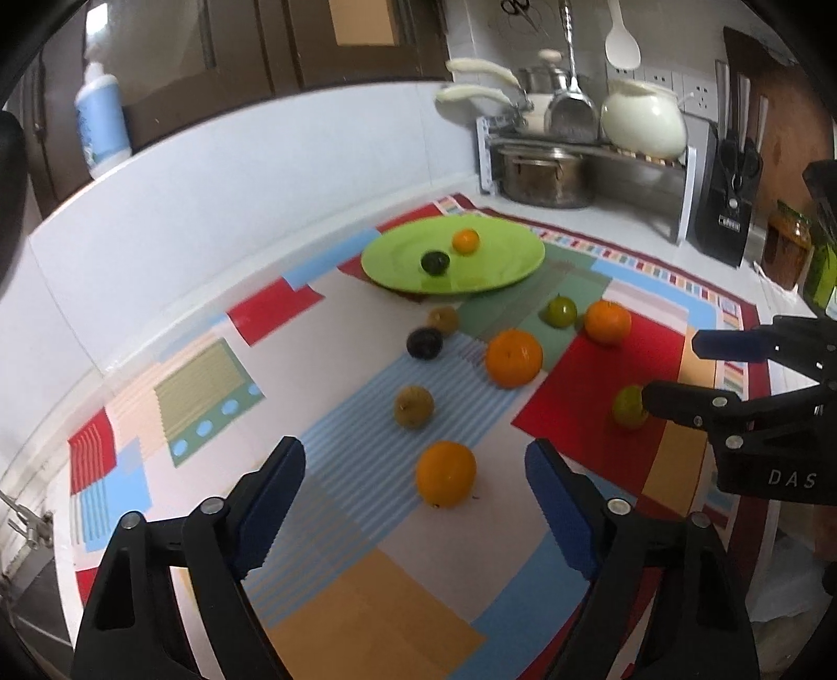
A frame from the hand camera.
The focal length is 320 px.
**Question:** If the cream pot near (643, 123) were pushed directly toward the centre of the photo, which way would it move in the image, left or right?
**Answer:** left

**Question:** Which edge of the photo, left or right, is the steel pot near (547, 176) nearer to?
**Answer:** right

